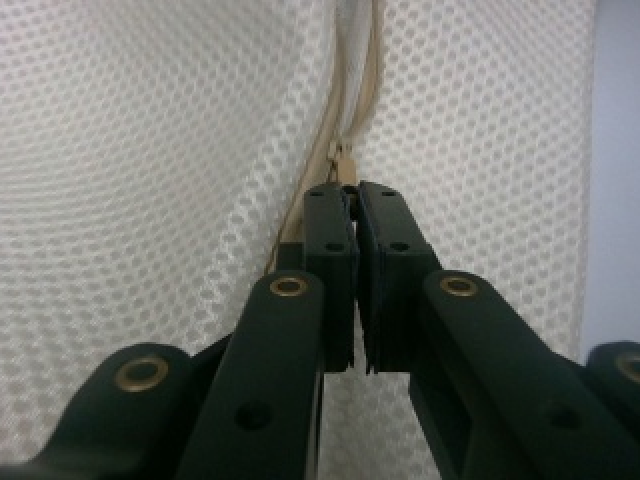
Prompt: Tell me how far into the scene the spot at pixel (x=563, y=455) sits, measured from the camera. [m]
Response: 0.043 metres.

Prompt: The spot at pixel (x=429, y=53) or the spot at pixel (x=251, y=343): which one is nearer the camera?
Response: The spot at pixel (x=251, y=343), I think.

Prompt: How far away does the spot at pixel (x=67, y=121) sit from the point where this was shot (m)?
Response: About 0.146 metres.

